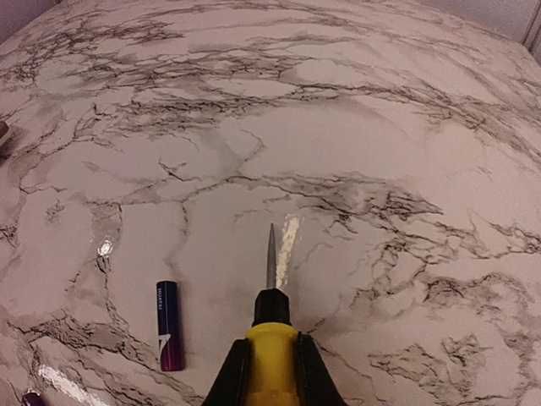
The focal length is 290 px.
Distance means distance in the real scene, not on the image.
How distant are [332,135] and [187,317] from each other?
14.6 centimetres

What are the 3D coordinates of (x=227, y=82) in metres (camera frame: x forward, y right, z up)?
(0.231, -0.030, 0.100)

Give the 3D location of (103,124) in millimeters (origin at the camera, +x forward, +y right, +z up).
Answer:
(207, -130, 62)

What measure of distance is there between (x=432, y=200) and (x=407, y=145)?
0.047 m

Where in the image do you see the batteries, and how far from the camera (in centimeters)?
(167, 325), 12.2 centimeters

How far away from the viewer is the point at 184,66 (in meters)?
0.249

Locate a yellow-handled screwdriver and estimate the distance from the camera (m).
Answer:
(271,347), 0.083 m

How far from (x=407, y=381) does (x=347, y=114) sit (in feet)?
0.589

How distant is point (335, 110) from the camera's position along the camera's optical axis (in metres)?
0.209

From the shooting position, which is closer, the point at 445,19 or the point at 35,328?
the point at 35,328

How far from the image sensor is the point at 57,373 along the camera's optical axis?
4.21 inches

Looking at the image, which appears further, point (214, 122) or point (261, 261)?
point (214, 122)

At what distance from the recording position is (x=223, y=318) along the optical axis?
12.9cm

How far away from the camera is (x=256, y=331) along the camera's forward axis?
0.089m

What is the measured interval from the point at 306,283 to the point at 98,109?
0.721 feet

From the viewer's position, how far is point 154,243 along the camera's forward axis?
151 millimetres

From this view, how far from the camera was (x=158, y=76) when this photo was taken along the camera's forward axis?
241 millimetres

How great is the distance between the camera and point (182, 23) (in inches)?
12.35

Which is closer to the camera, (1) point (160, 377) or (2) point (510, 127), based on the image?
(1) point (160, 377)
